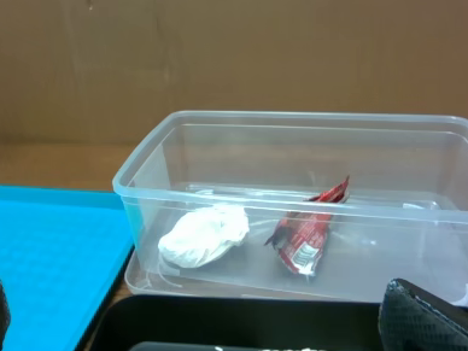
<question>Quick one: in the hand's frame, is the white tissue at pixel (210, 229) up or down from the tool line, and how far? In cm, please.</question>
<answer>14.1 centimeters down.</answer>
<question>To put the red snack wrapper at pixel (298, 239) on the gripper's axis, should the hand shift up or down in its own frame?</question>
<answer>Down.</answer>
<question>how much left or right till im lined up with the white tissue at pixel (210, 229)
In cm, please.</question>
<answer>1.5 centimeters right.</answer>
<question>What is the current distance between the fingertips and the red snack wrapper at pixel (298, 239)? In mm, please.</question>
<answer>~225 millimeters.</answer>
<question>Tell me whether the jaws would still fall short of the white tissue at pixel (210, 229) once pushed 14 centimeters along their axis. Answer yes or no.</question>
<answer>Yes.</answer>
